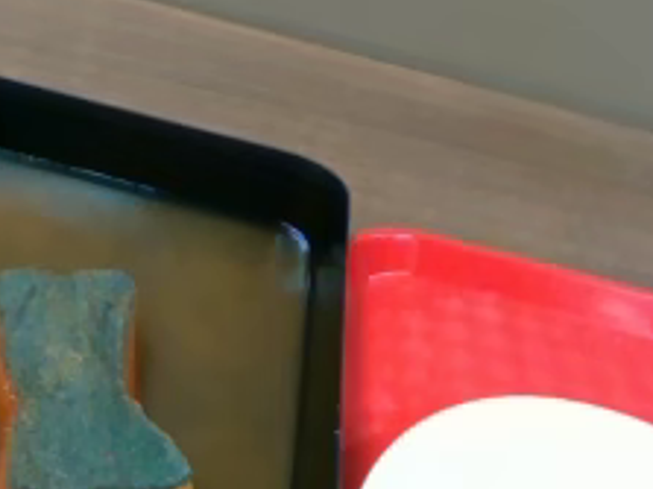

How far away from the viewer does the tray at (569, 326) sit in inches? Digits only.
17.1
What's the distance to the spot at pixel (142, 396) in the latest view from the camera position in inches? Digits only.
12.9
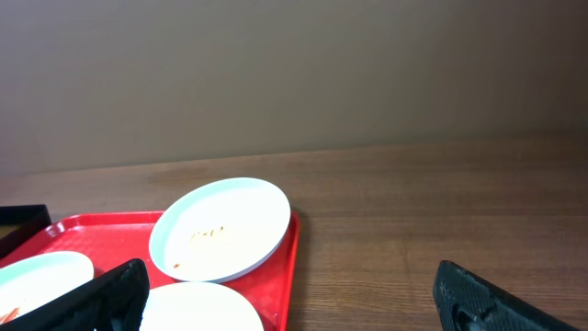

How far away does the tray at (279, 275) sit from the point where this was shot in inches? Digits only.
13.0
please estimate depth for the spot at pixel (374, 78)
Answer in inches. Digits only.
22.4
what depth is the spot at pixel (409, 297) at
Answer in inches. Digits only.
11.3
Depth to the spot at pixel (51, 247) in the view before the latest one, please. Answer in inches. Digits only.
14.6
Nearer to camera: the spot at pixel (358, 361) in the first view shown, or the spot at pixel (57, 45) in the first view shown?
spot at pixel (358, 361) in the first view shown
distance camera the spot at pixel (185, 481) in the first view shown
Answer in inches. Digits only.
10.8
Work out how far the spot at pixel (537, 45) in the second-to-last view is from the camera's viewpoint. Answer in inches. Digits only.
24.6
